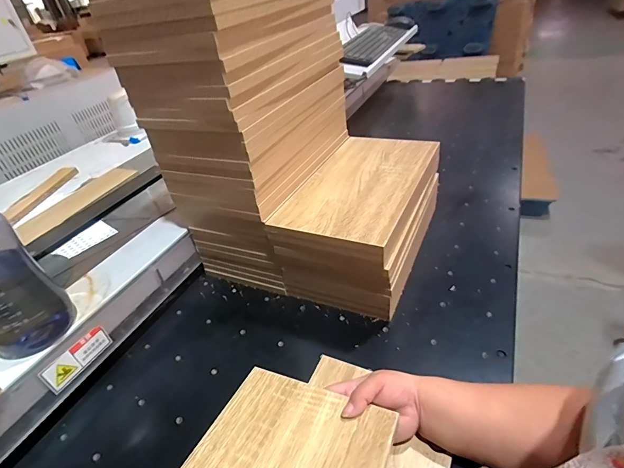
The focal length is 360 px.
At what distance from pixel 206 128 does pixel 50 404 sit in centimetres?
44.7

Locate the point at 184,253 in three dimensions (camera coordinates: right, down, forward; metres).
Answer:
(-0.247, 0.040, 0.701)

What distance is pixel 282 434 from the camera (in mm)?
399

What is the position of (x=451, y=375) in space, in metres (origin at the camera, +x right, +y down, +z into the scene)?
(0.202, 0.205, 0.519)

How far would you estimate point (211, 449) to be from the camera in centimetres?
39.1

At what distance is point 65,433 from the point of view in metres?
0.511

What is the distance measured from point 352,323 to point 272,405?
217 mm

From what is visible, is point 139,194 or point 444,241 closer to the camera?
point 444,241

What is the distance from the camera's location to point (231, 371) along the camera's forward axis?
1.833 feet

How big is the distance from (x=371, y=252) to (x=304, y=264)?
13.6cm

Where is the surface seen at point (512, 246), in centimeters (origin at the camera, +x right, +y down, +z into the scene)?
(38.3, 2.5, 69.6)

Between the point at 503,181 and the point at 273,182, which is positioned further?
the point at 503,181

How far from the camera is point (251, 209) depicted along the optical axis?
0.580m

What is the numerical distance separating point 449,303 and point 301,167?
1.151 ft

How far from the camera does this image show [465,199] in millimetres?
857

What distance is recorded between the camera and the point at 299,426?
1.331ft

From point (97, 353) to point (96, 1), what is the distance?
48.9 cm

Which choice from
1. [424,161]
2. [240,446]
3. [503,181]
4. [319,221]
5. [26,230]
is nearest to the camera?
[240,446]

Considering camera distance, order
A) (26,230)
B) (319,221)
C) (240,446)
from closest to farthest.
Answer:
1. (240,446)
2. (319,221)
3. (26,230)

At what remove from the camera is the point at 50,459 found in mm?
482

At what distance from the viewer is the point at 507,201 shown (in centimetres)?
83.1

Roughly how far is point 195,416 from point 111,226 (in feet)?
1.482
